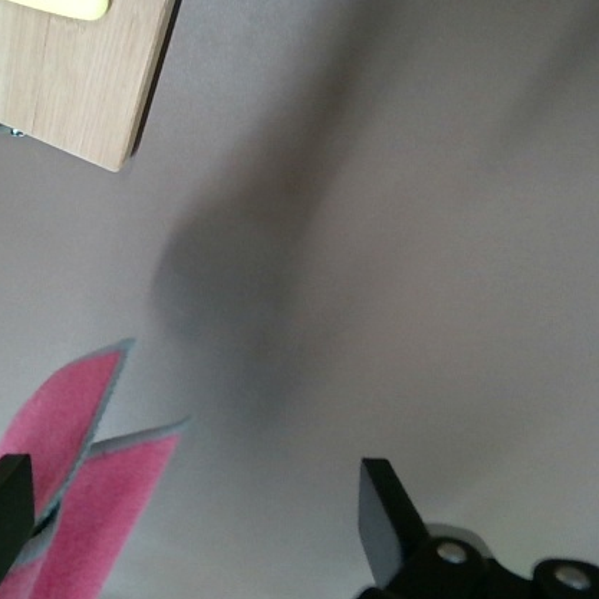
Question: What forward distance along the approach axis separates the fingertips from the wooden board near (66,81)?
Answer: 14.6cm

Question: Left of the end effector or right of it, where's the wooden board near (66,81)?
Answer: left

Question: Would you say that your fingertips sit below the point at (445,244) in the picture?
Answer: yes

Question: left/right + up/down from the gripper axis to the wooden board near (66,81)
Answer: left 7.8cm, then up 14.2cm

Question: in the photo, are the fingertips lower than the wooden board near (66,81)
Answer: yes

